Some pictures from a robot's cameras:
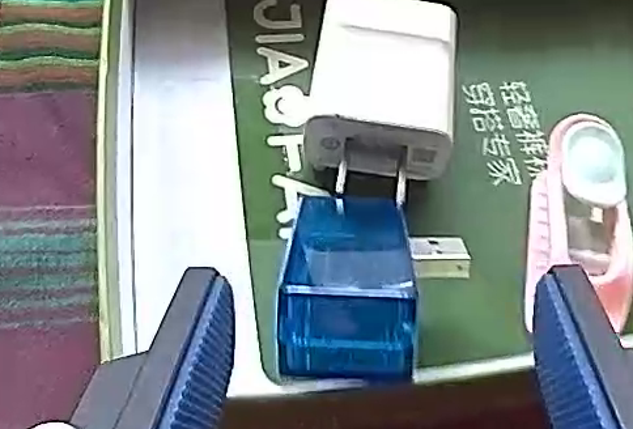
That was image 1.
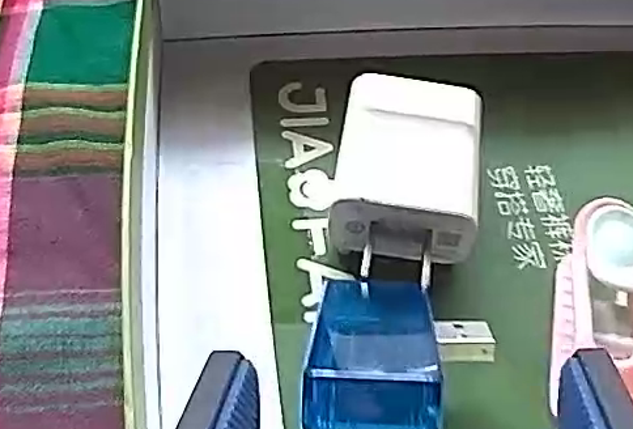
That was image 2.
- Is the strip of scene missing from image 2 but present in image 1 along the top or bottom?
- Bottom
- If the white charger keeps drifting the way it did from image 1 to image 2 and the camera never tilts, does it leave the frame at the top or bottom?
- Bottom
